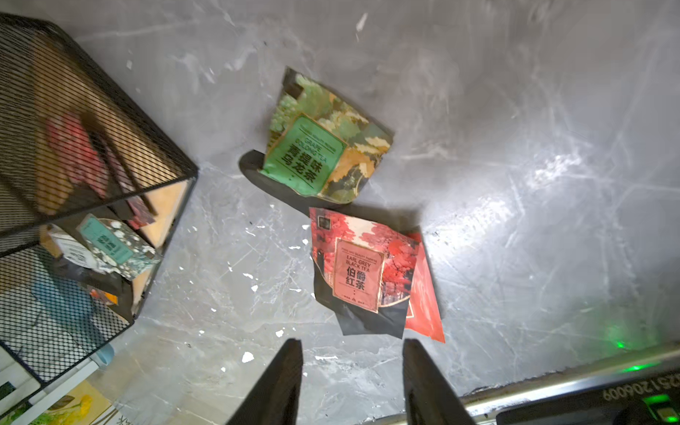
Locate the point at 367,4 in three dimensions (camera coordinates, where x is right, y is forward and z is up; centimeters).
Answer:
(1.4, 12.6, 9.9)

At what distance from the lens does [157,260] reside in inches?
10.75

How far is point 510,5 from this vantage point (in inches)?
4.20

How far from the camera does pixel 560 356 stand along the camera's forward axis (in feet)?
0.52

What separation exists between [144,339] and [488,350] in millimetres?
463

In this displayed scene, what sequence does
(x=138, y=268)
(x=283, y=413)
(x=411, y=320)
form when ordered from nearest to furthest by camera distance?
(x=283, y=413)
(x=411, y=320)
(x=138, y=268)

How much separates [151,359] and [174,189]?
344mm

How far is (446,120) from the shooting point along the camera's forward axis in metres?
0.13

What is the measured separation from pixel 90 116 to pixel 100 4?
7.9 cm

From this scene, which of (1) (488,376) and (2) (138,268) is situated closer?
(1) (488,376)

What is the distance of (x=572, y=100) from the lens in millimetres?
110

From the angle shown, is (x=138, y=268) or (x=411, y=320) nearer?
(x=411, y=320)

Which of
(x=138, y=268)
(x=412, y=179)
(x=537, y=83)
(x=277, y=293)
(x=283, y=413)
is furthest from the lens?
(x=138, y=268)

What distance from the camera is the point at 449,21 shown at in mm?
116

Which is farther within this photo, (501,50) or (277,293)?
(277,293)

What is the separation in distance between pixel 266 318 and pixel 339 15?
0.811 feet

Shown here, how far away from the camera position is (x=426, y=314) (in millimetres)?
174

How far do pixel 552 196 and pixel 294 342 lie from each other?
0.14 metres

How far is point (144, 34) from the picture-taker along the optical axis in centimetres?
18.0

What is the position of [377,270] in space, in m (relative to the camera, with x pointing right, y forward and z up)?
(0.027, 0.173, -0.038)

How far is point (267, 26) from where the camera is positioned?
0.15 metres

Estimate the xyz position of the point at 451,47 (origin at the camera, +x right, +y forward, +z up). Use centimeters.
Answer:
(5.5, 12.0, 7.6)
